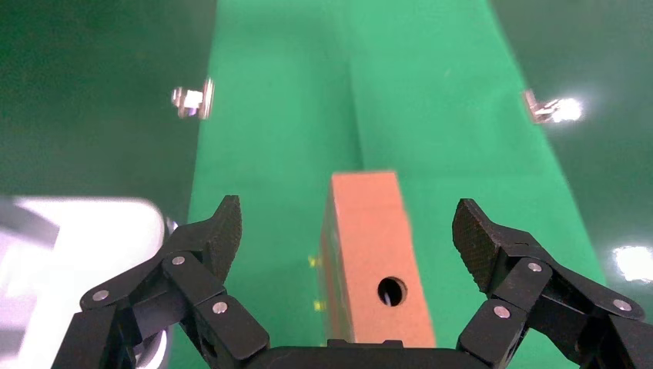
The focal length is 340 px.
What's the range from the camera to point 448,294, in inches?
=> The camera is 17.1 in from point 448,294.
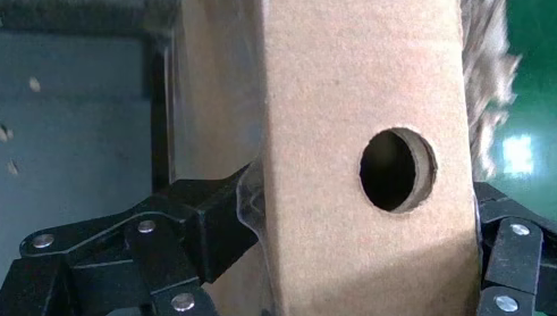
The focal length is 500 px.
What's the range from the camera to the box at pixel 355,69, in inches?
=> The camera is 4.3 in from the box at pixel 355,69.
